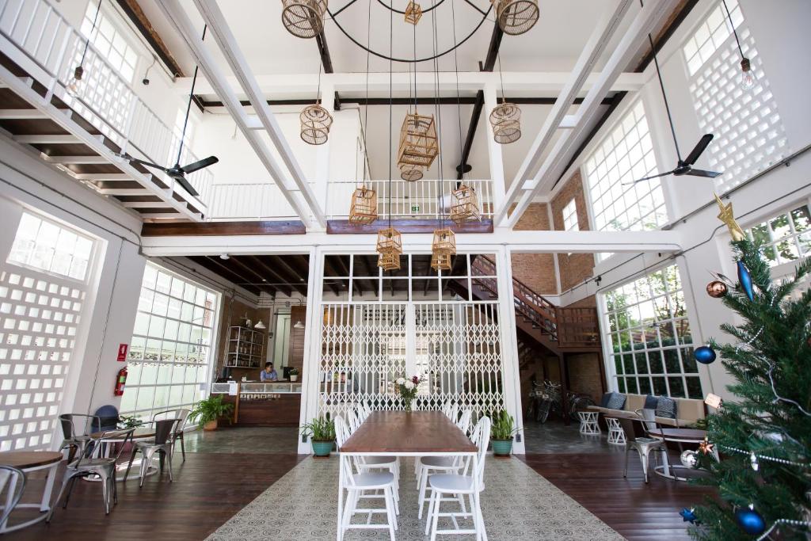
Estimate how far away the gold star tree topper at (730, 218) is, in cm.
180.1
